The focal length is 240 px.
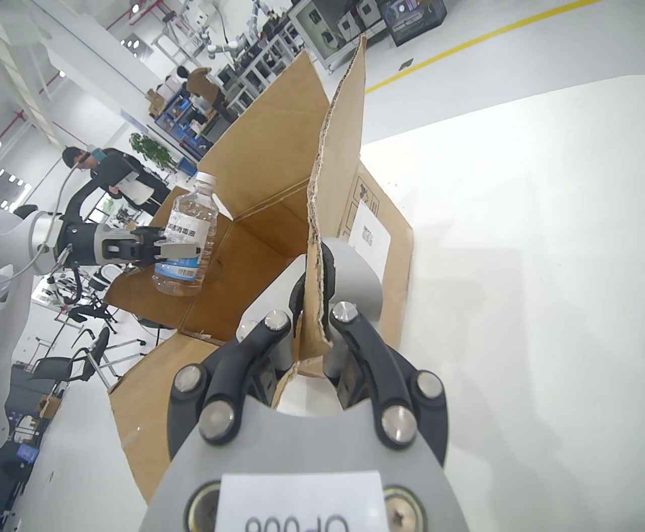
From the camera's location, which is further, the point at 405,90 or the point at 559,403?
the point at 405,90

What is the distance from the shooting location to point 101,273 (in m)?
2.058

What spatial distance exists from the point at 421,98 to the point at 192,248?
6.283ft

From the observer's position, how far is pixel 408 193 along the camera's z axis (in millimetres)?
426

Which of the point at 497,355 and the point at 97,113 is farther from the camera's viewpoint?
the point at 97,113

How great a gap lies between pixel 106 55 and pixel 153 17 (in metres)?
1.742

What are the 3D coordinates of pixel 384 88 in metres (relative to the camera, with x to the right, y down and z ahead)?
(0.637, -1.480, 2.033)

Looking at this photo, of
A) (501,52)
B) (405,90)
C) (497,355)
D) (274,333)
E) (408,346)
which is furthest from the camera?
(405,90)

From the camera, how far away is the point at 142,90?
455.0cm

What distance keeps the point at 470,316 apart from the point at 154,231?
414 millimetres

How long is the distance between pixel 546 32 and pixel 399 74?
107.4 centimetres

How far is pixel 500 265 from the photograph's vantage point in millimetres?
273

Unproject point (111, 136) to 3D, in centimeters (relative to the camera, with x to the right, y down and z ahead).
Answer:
(-452.6, -276.1, 527.4)

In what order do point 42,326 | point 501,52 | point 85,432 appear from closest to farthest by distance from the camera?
1. point 501,52
2. point 85,432
3. point 42,326

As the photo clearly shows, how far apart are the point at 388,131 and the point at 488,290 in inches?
67.69

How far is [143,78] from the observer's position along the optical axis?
4496 millimetres

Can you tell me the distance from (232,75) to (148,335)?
175.80 inches

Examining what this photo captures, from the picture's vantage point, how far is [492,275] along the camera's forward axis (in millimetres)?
275

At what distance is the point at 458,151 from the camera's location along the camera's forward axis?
0.395m

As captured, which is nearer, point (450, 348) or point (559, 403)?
point (559, 403)

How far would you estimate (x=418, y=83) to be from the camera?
1714mm

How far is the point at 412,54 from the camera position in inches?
79.34

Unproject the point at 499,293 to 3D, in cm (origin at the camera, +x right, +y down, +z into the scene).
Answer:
(21.2, 4.0, 26.0)
